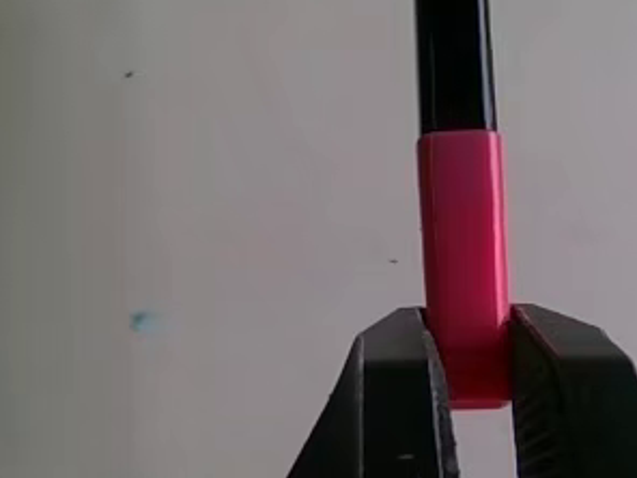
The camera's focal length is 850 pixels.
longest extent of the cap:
0.03 m
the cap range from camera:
0.10 m
